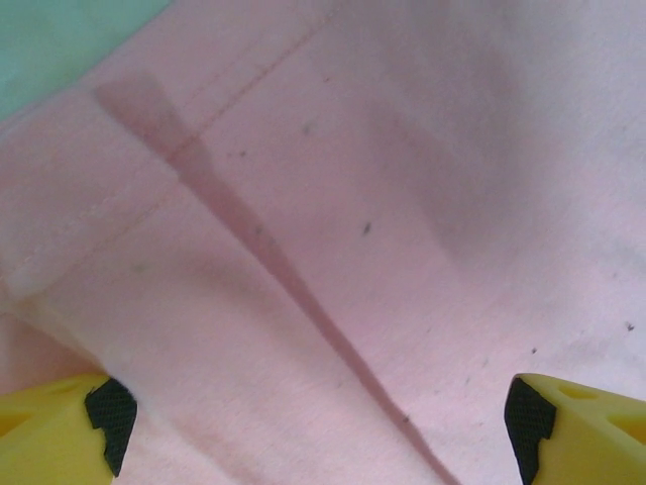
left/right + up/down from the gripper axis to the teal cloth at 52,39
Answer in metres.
left by 0.056 m, up by 0.075 m
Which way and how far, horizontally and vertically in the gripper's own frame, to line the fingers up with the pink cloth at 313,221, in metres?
left by 0.002 m, up by 0.031 m
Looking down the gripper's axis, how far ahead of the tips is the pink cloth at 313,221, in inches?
1.2 in
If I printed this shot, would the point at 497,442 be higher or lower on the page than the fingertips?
lower
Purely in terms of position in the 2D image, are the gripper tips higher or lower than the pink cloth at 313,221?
lower
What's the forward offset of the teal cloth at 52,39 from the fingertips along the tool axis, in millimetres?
22 mm
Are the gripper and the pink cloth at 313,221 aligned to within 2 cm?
no
